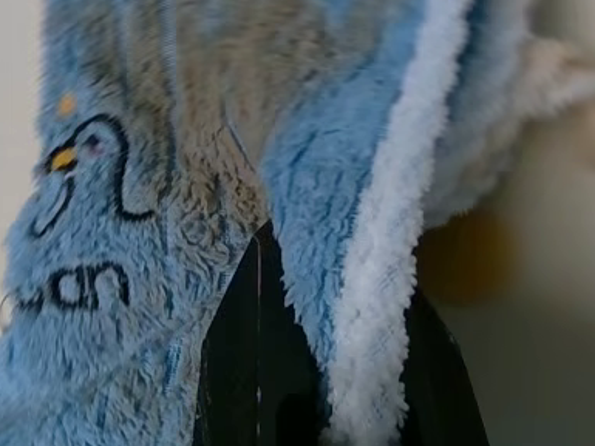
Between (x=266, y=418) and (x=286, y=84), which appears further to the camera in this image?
(x=286, y=84)

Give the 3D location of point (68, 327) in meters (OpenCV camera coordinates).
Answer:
(-0.051, 0.024, 0.135)

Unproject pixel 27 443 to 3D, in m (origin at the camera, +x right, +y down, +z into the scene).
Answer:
(-0.057, 0.046, 0.126)

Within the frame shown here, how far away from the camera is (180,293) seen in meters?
0.135

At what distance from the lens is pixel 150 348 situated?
132 millimetres

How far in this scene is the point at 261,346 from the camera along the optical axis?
0.298ft

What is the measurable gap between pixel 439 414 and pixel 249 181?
71 mm

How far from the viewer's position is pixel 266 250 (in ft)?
0.362

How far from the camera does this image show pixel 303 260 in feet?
0.333

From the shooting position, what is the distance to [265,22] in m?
0.137

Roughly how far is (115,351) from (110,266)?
19 millimetres

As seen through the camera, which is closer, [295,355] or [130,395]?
[295,355]

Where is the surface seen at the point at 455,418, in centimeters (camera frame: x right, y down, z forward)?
(2.0, 2.5, 8.0)

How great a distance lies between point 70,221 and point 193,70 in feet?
0.153

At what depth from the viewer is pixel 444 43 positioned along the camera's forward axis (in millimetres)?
110

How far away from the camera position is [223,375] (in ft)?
0.287

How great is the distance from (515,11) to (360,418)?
0.087m

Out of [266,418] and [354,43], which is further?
[354,43]

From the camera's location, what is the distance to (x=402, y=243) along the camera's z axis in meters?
0.093

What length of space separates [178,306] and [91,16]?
0.078 m

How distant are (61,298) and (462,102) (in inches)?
3.82
